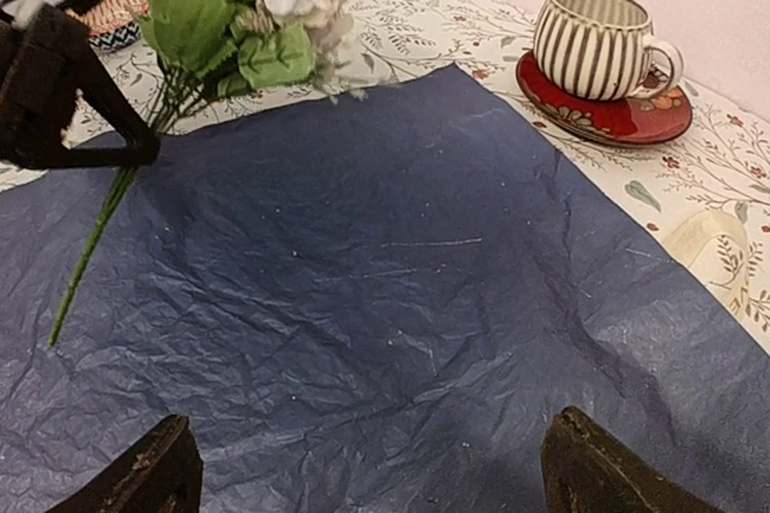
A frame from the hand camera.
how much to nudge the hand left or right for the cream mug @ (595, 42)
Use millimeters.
From here, 170 millimeters to the right.
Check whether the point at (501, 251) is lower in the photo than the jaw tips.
No.
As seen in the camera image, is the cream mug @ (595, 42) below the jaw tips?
No.
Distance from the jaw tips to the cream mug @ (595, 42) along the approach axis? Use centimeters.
Around 26.5 centimeters to go.
